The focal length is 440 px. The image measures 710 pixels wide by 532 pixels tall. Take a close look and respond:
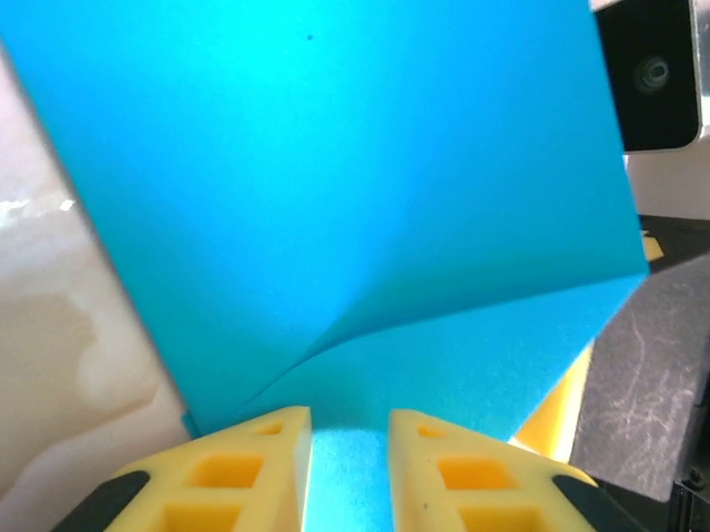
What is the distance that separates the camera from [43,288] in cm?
6.2

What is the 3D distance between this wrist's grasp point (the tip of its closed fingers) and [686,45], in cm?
11.3

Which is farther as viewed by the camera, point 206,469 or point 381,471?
point 381,471

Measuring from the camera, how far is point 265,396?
3.27 inches

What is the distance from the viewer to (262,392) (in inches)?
3.26

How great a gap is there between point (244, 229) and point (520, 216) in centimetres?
5.4

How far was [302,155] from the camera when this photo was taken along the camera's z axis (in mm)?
76

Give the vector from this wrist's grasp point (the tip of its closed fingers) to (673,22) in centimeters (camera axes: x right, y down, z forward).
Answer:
(7.3, -9.0, 0.4)

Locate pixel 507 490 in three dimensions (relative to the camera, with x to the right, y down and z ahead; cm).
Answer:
(2.2, 3.1, 6.0)

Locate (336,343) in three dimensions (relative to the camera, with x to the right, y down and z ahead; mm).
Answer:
(-2, 14, 85)

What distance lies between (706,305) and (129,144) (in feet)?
0.337

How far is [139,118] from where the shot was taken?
0.067 metres

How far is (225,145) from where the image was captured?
0.072m

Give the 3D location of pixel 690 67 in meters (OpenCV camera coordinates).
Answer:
(0.077, -0.045, 0.097)

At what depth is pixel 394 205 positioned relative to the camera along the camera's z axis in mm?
82

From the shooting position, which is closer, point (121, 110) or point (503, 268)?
point (121, 110)

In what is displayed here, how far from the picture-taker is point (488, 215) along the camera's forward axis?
87mm

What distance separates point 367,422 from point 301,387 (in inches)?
0.66

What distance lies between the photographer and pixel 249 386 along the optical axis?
8.2 cm

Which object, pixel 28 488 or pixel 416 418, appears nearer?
pixel 28 488

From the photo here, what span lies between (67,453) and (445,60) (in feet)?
0.302

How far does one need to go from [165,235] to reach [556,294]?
7.4 cm

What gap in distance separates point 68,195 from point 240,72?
0.033m

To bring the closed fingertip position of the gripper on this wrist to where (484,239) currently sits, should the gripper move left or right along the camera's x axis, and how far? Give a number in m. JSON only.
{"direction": "right", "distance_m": 0.026}
